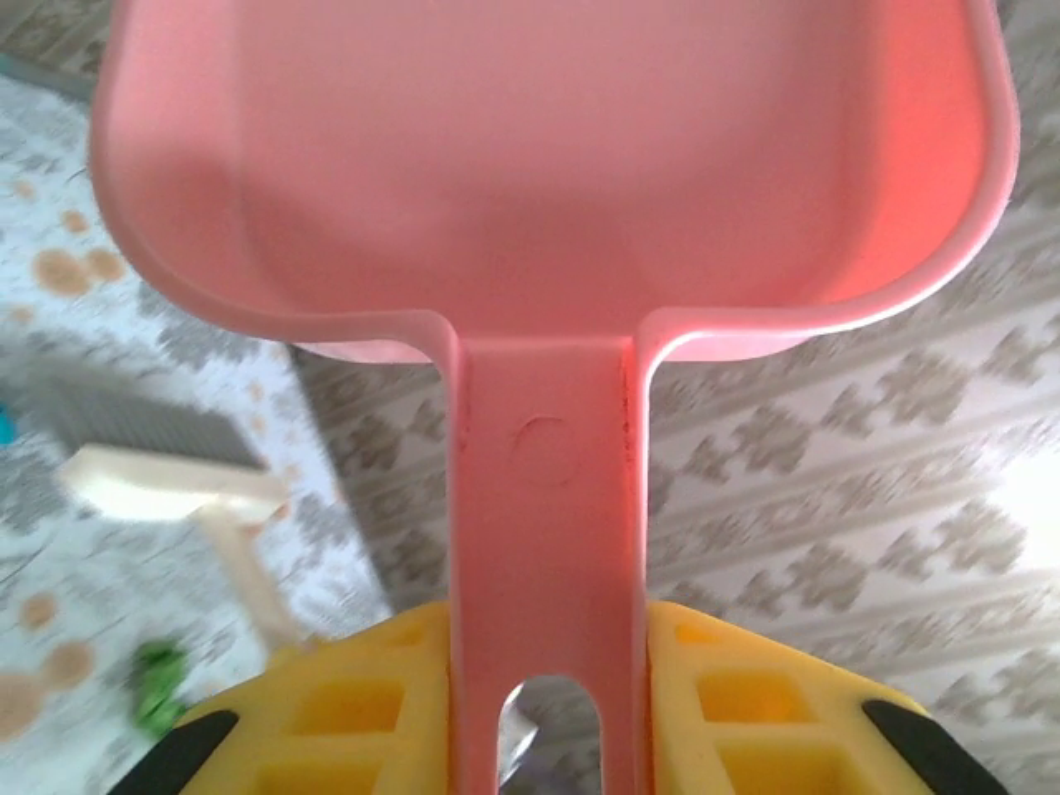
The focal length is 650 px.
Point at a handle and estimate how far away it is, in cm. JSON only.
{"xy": [547, 456], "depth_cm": 8.4}
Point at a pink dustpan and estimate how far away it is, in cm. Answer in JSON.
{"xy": [550, 194], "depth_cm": 11.9}
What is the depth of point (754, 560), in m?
0.62
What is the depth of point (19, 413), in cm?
42.7
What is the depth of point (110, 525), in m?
0.46
